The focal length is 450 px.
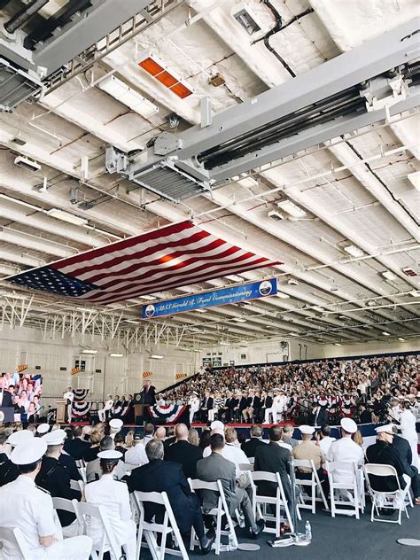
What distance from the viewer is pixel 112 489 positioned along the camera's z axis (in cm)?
403

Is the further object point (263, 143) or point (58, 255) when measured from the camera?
point (58, 255)

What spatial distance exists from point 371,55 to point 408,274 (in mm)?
12759

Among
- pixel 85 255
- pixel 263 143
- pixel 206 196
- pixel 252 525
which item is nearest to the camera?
pixel 252 525

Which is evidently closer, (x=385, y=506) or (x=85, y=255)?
(x=385, y=506)

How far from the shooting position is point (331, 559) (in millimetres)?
4523

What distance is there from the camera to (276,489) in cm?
552

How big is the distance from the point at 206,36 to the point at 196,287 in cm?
1271

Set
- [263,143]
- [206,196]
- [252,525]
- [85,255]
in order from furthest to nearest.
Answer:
[85,255] → [206,196] → [263,143] → [252,525]

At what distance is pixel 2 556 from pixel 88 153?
21.7ft

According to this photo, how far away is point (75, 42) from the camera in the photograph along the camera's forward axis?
183 inches

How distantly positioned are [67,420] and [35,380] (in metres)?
2.98

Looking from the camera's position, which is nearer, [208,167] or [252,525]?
[252,525]

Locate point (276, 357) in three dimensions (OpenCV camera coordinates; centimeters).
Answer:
(492, 578, 3325)

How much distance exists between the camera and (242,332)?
3047 centimetres

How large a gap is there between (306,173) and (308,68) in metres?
2.87

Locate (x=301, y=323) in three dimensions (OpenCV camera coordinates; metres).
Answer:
(5.54, 2.65, 26.97)

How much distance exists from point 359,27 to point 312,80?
2.86 ft

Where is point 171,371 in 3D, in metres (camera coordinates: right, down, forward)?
(-2.81, 6.68, 32.53)

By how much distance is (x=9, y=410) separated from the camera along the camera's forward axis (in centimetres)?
1539

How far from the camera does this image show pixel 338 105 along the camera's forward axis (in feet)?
19.0

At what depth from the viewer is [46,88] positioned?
526cm

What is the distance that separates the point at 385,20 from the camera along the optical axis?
5.36m
